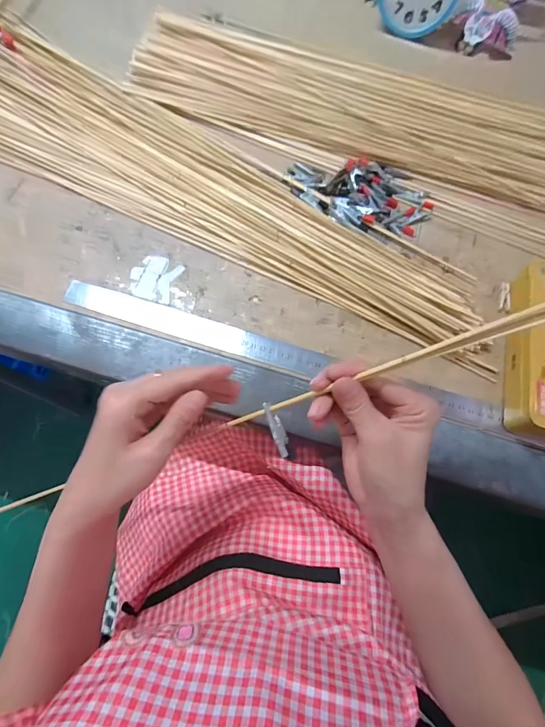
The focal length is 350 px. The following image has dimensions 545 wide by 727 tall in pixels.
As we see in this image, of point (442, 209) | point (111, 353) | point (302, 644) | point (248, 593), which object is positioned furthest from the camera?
point (442, 209)

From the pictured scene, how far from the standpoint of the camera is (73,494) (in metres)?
0.24

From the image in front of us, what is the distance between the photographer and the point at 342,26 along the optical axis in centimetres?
56.7

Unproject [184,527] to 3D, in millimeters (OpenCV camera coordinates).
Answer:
(-92, 172, 368)

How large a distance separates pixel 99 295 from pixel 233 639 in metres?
0.34

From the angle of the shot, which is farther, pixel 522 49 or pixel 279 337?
pixel 522 49

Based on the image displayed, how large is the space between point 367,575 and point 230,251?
0.37 meters

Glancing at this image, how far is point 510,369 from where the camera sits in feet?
1.16

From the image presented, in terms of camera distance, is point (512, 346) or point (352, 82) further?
point (352, 82)

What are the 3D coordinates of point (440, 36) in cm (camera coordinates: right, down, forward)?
(26.6, -51.7, 56.1)

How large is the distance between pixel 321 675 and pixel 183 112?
60.7cm

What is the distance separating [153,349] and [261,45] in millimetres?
443

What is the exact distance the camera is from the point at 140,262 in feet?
1.32

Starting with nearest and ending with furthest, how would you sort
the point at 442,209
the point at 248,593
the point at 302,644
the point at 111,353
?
the point at 302,644 < the point at 248,593 < the point at 111,353 < the point at 442,209

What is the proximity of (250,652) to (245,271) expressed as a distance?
34.2cm

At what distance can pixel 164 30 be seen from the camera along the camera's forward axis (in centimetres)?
47.3

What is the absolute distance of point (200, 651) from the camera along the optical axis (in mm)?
228

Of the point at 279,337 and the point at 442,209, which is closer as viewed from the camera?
the point at 279,337

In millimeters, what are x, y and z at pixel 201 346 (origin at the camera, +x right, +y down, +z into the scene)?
(-74, -18, 370)

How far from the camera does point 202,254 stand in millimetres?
406

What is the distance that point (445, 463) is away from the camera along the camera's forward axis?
331 millimetres

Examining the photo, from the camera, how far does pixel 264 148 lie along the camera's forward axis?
0.46 m

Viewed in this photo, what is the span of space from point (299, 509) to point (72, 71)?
0.63 m
